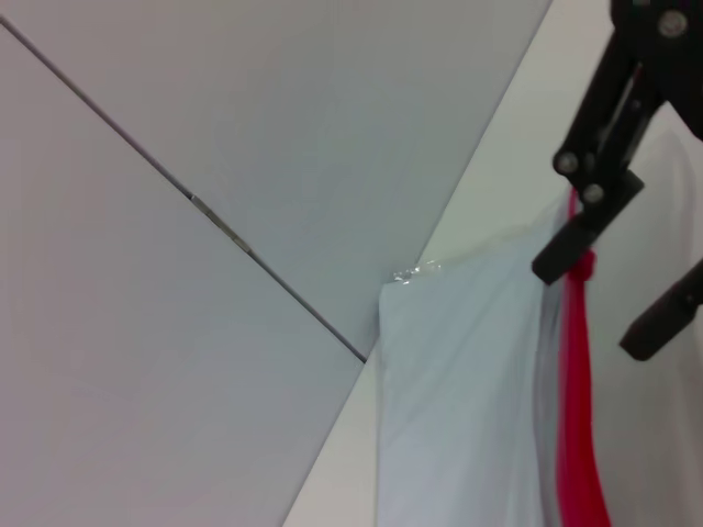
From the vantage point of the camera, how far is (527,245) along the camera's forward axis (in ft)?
1.414

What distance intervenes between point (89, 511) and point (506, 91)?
44.7 cm

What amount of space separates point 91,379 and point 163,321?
4.6cm

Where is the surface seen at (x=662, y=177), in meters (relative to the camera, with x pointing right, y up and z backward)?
(0.188, 0.053, -0.398)

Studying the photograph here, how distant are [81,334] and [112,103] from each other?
0.116m

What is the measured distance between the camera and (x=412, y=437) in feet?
1.271

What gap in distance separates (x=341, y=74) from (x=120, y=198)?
0.173m

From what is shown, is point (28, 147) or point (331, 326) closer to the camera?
point (28, 147)

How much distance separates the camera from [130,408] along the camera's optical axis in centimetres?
34.6

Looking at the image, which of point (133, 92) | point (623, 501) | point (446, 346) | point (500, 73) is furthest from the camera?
point (500, 73)

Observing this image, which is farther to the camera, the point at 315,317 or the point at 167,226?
the point at 315,317

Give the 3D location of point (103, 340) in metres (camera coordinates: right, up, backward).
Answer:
(-0.120, -0.037, -0.337)

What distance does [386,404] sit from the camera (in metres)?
0.418

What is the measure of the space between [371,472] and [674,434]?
0.167 meters

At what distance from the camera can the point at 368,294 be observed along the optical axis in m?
0.459

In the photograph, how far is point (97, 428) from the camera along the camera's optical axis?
33.5cm

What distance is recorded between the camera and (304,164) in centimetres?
41.9

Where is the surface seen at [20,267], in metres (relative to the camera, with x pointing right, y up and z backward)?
(-0.149, 0.000, -0.311)

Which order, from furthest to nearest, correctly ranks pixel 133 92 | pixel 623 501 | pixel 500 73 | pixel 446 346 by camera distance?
pixel 500 73 > pixel 446 346 > pixel 133 92 > pixel 623 501

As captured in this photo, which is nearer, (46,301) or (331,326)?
(46,301)

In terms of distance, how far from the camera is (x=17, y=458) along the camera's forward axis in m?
0.310

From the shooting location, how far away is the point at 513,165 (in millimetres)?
499

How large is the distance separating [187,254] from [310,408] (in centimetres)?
13.0
